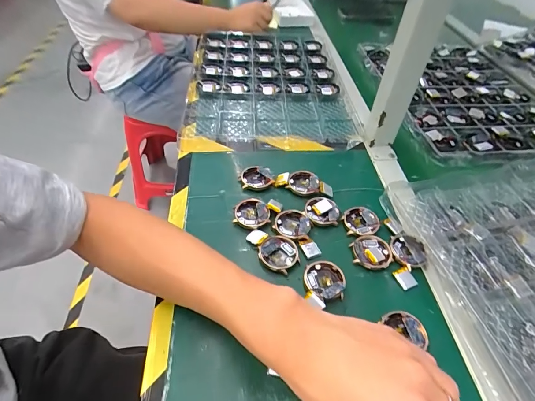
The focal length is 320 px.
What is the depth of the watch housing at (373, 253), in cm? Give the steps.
Edges: (352, 252), (391, 253)
Real size ≈ 4.6 cm
Size in pixels = √((391 - 352)² + (253 - 252)²) = 39 px
Depth = focal length · real size / size in pixels = 320 · 4.6 / 39 = 37.7 cm
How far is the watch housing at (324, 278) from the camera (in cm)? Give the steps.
Edges: (303, 280), (345, 280)
Real size ≈ 4.6 cm
Size in pixels = 345 - 303 = 42 px
Depth = focal length · real size / size in pixels = 320 · 4.6 / 42 = 35.0 cm
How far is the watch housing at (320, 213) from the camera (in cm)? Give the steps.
Edges: (304, 211), (340, 211)
Real size ≈ 4.6 cm
Size in pixels = 340 - 304 = 36 px
Depth = focal length · real size / size in pixels = 320 · 4.6 / 36 = 40.9 cm
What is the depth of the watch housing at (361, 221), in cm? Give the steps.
Edges: (342, 221), (380, 221)
Real size ≈ 4.7 cm
Size in pixels = 380 - 342 = 38 px
Depth = focal length · real size / size in pixels = 320 · 4.7 / 38 = 39.6 cm
